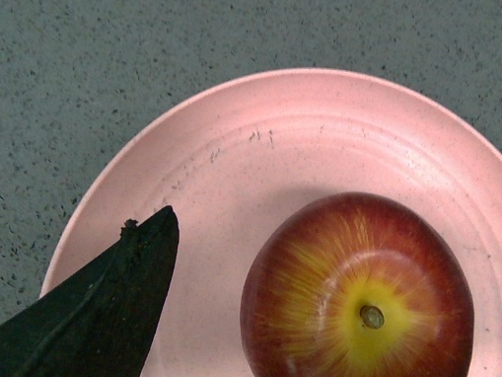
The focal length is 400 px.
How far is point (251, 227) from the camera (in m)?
0.187
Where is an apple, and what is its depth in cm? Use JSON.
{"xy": [356, 295], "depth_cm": 11.3}
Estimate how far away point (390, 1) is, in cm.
26.5
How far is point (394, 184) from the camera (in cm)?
20.5
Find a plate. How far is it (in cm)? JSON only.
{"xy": [264, 144], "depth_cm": 19.9}
